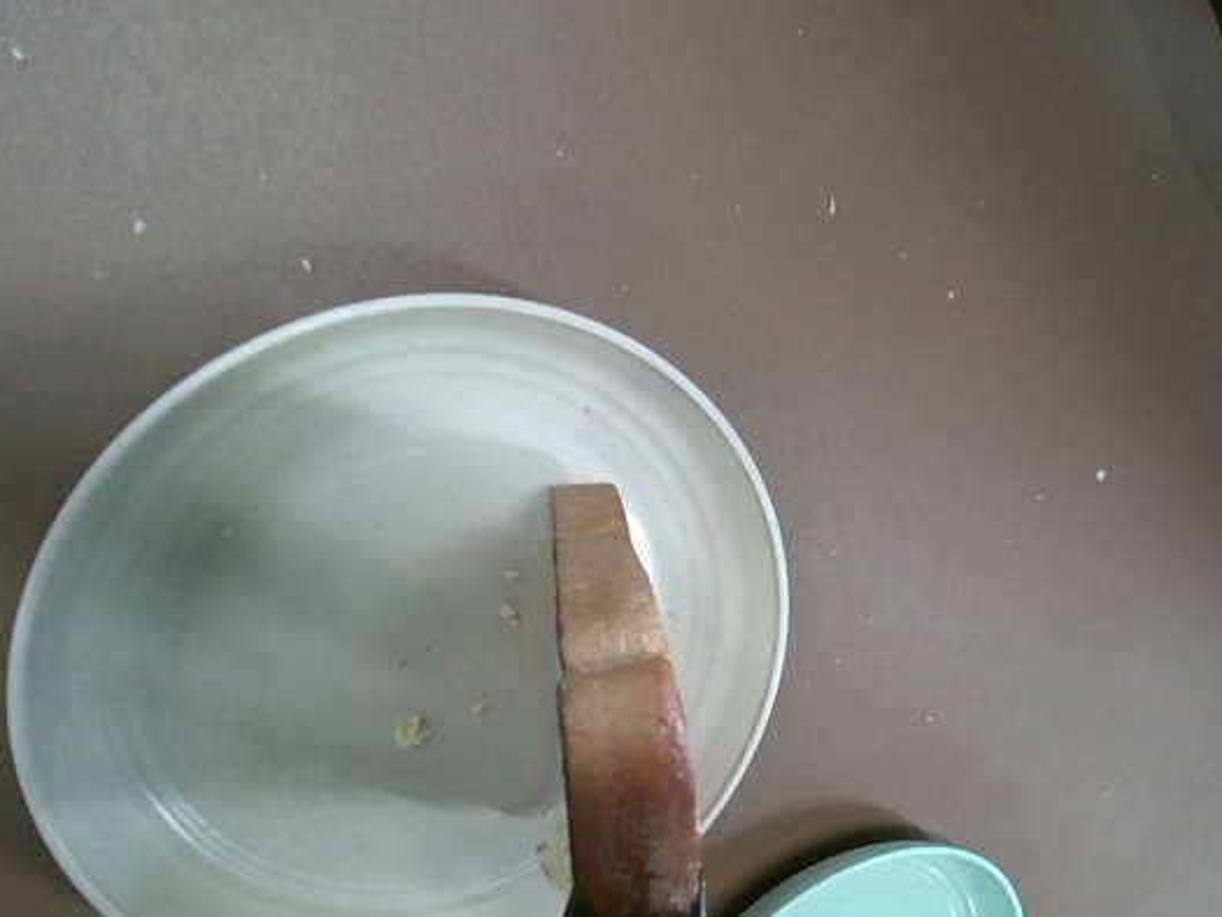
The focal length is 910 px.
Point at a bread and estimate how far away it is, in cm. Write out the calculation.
Position in the image: (627, 766)
Endpoints: (562, 722), (682, 712)
Size in pixels = √((682 - 562)² + (722 - 712)²) = 120 px
Actual size ≈ 1.9 cm
Depth = focal length × actual size / size in pixels = 910 × 1.9 / 120 = 14.4 cm
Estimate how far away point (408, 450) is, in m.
0.234
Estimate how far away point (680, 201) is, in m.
0.256
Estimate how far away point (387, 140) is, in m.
0.216
